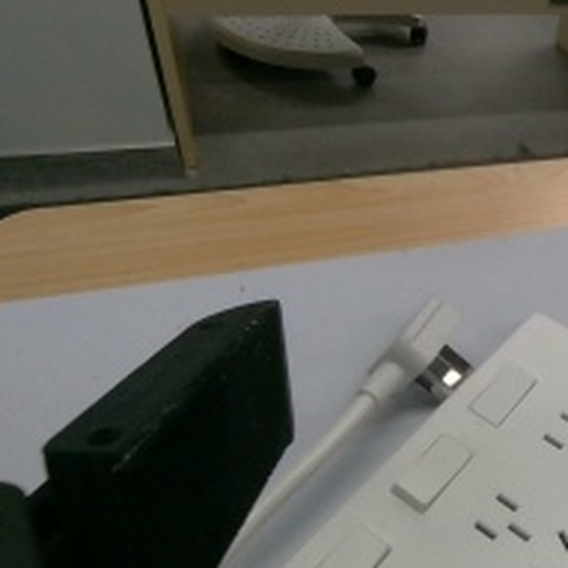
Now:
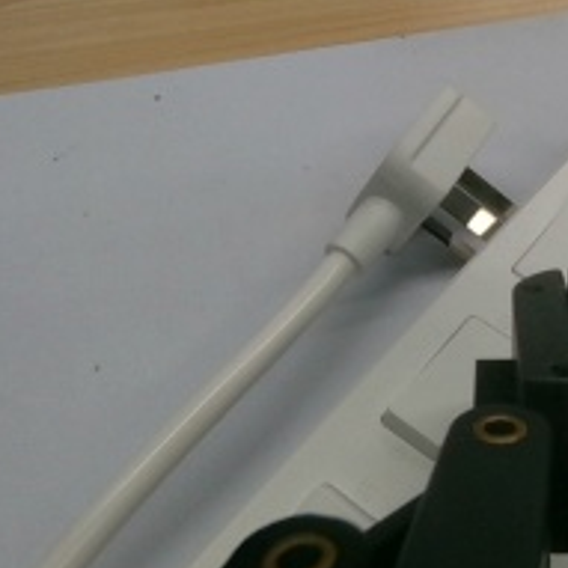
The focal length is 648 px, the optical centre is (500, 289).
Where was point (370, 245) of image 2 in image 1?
[384, 390]
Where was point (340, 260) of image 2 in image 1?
[366, 399]
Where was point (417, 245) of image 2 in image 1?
[412, 391]
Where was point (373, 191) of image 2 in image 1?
[386, 358]
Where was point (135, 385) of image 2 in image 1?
hidden
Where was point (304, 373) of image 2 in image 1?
[337, 469]
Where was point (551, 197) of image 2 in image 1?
[494, 364]
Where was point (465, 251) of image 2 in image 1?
[440, 396]
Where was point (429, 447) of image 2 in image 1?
[418, 504]
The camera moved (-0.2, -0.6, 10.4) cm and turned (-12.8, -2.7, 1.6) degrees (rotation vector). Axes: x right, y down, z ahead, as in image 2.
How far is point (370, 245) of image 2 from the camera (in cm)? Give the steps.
In image 1: (384, 390)
Lens distortion: small
Corrected for the turn = (384, 390) rotated by (12.8, 2.7, -1.6) degrees = (417, 247)
Shift in x = 417 - 370 = 47 px
Pixels from centre = 417 - 500 = -83 px
Depth = (focal length * move right - pixels from centre * move ahead) / shift = (648 * (-0.2) - (-83) * 10.4) / 47 = (-129.6 - (-863.2)) / 47 = 733.6 / 47 = 15.6 cm
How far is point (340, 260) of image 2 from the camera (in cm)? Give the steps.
In image 1: (366, 399)
Lens distortion: small
Corrected for the turn = (366, 399) rotated by (12.8, 2.7, -1.6) degrees = (400, 256)
Shift in x = 400 - 340 = 60 px
Pixels from centre = 400 - 500 = -100 px
Depth = (focal length * move right - pixels from centre * move ahead) / shift = (648 * (-0.2) - (-100) * 10.4) / 60 = (-129.6 - (-1040)) / 60 = 910.4 / 60 = 15.2 cm
